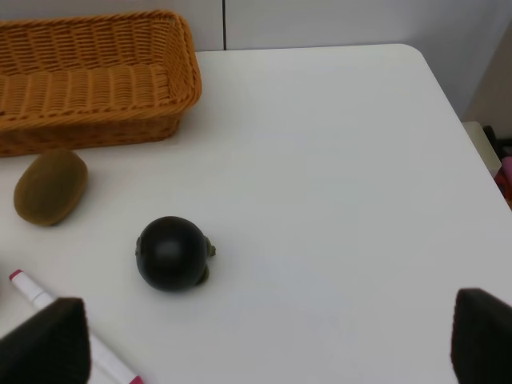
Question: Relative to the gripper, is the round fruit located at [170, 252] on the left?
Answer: yes

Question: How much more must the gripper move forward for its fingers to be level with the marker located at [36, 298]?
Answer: 243 millimetres

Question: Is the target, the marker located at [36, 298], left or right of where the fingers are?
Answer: left

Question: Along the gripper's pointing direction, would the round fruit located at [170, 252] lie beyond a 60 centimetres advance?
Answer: no

